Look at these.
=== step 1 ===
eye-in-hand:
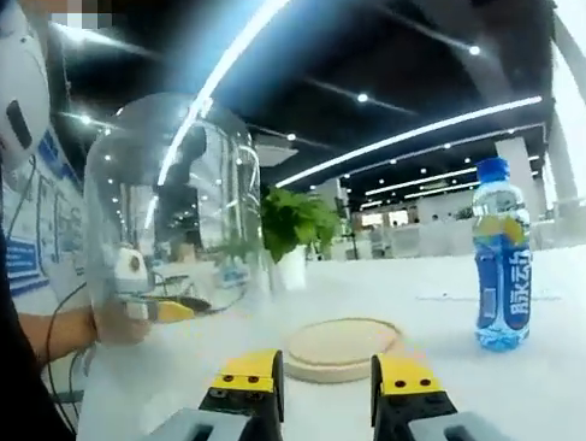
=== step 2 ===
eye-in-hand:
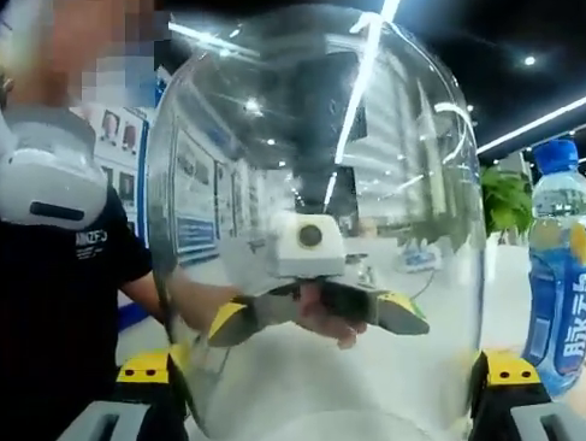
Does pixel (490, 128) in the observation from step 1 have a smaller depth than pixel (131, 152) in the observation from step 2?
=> no
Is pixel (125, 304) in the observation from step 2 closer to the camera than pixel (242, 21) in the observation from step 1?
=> yes
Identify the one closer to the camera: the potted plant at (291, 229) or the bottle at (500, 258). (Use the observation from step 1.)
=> the bottle
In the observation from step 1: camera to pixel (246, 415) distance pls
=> 6.1 centimeters
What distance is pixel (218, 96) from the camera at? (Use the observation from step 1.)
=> 292.0 centimeters
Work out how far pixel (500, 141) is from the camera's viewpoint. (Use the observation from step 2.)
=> 333.2 centimeters
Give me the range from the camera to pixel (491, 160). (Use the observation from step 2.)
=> 394.4 centimeters
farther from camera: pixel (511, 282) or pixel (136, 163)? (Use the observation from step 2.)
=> pixel (136, 163)
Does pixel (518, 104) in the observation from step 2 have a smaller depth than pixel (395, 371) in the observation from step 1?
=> no
